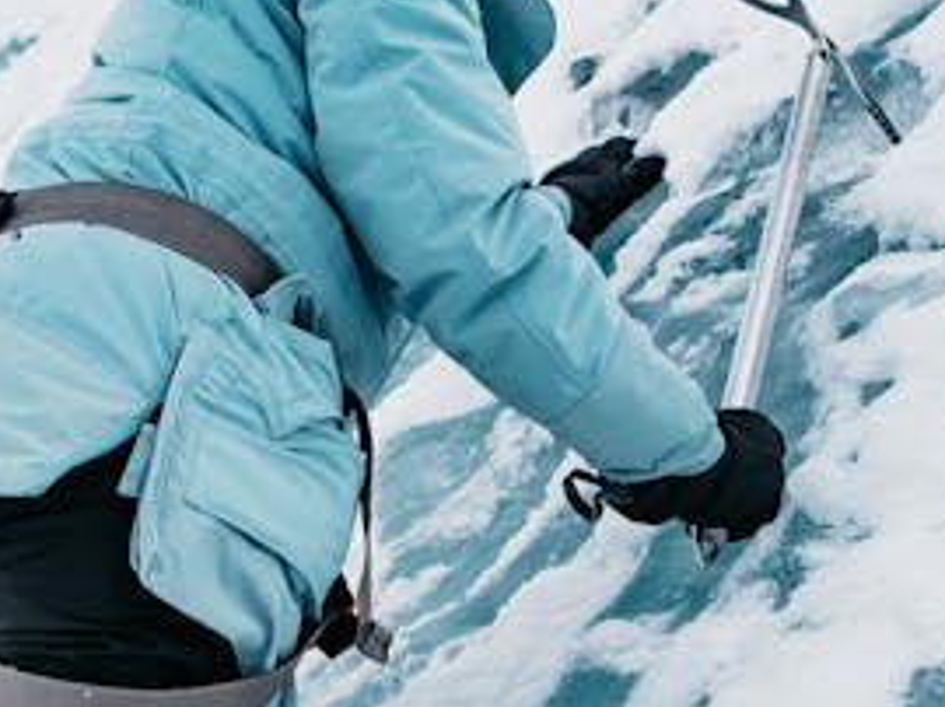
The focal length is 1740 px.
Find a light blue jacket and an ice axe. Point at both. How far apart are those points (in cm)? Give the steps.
Light blue jacket: pixel (334, 183), depth ≈ 118.6 cm
Ice axe: pixel (778, 208), depth ≈ 150.5 cm
Offset across the image ≈ 38.1 cm
Depth offset = 150.5 − 118.6 = 31.9 cm
Straight-line distance = √(offset across the image² + depth offset²) = √(38.1² + 31.9²) = 49.7 cm
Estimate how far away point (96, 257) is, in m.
1.102
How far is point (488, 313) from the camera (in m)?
1.146
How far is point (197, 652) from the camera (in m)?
1.042
